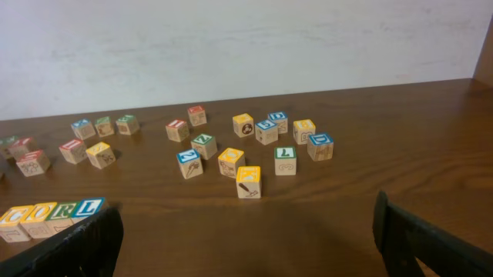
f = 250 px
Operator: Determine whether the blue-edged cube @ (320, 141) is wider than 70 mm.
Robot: No.
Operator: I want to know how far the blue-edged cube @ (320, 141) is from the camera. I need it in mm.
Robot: 376 mm.
